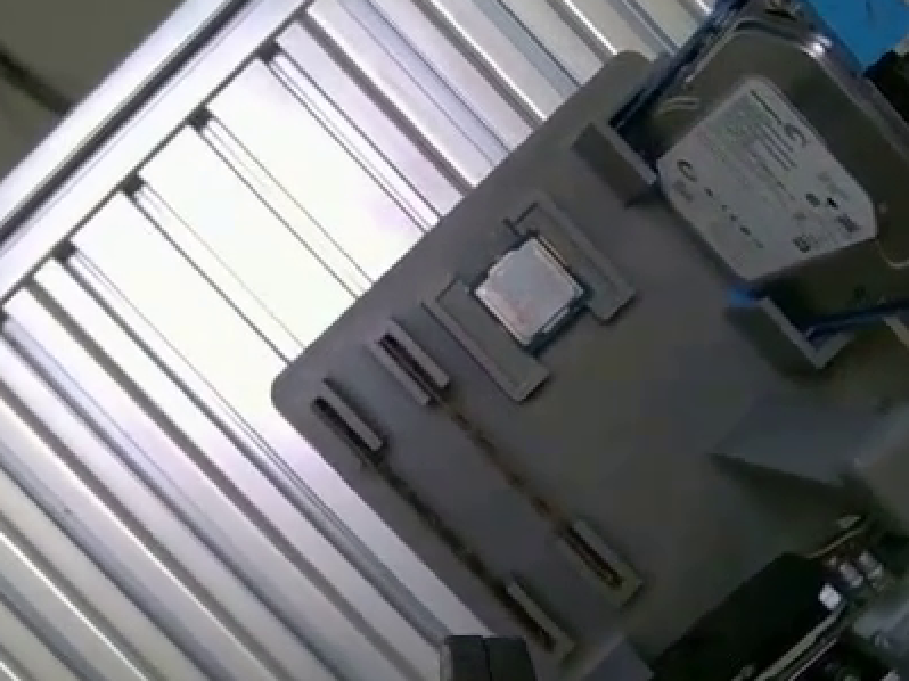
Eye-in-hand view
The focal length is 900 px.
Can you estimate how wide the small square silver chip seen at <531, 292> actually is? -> Approx. 35 mm.
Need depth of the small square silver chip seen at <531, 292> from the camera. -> Approx. 353 mm.
